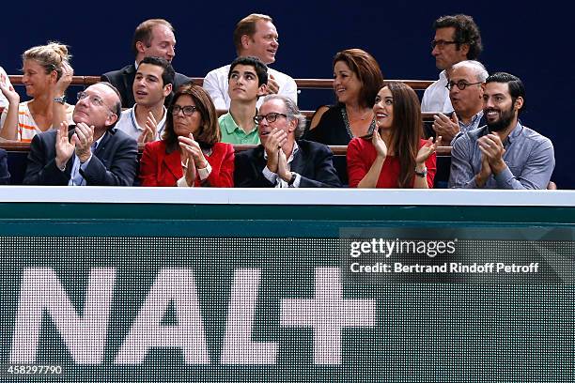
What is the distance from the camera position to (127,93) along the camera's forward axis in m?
14.5

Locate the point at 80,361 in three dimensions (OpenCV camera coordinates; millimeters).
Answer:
(-599, 493, 6293)

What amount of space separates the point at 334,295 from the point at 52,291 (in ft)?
2.68

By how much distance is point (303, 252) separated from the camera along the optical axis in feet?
20.6

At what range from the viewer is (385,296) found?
6324 mm

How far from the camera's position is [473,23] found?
14.8 meters

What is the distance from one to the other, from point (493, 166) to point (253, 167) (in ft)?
3.91

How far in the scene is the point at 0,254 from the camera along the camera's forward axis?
625cm

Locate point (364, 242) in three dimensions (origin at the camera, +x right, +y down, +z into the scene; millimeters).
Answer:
(222, 148, 6301)

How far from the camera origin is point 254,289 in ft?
20.6

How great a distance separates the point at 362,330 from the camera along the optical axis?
6.33 metres

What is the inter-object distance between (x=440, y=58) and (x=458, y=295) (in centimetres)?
859

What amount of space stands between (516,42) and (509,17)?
0.25 metres

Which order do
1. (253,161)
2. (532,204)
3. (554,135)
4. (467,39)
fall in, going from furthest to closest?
(554,135), (467,39), (253,161), (532,204)

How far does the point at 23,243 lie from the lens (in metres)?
6.25

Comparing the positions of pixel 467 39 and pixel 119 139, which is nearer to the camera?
pixel 119 139

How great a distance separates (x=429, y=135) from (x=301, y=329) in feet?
21.8

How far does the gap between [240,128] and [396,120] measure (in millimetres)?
1889

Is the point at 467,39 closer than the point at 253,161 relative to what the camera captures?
No

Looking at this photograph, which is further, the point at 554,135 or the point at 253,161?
the point at 554,135

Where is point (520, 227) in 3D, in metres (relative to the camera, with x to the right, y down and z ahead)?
(0.67, 0.10, 6.26)

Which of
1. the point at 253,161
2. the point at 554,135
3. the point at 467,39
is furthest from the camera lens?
the point at 554,135

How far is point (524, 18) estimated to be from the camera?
738 inches
